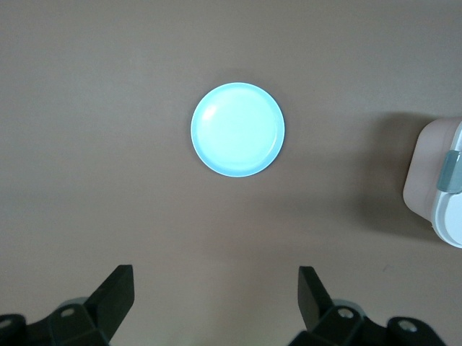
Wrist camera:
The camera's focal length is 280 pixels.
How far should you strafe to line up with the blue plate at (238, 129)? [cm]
right by 2.0
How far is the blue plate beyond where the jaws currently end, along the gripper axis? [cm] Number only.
41.8
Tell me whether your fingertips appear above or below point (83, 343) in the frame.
above
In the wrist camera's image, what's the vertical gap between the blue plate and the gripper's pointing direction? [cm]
up by 12.1
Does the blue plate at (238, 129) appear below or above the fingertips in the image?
above
